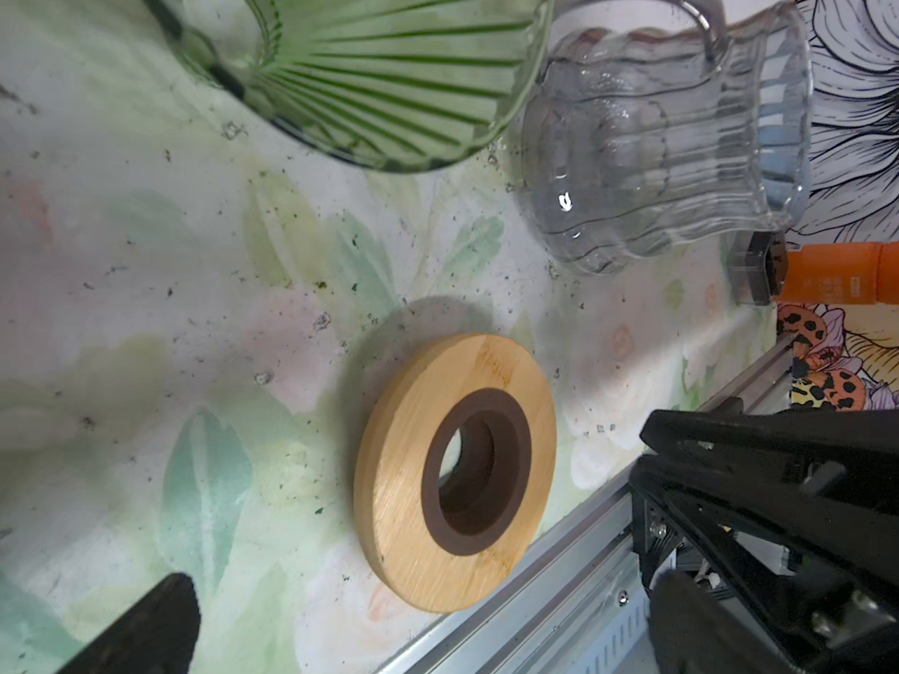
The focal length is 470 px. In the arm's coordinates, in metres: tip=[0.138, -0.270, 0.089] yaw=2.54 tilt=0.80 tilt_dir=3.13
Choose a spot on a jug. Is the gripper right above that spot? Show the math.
Jug: pixel (665, 122)
Going straight down, the gripper lands at: (262, 489)
Offset right in the picture ~ 0.124 m
Offset up in the picture ~ 0.118 m
Picture right, in the arm's axes = (cos(yaw), sin(yaw)) = (cos(2.54), sin(2.54)) = (-0.824, 0.566)
Picture up, in the arm's axes = (-sin(yaw), cos(yaw)) = (-0.566, -0.824)
Move = offset right * picture right + offset up * picture up = 0.124 * (-0.824, 0.566) + 0.118 * (-0.566, -0.824) = (-0.169, -0.027) m
Target = tip + move = (0.138, -0.270) + (-0.169, -0.027) = (-0.031, -0.297) m
Distance to move = sqrt((-0.169)**2 + (-0.027)**2) = 0.171 m
Lined up (within 0.02 m)? 0.171 >= 0.02, so no
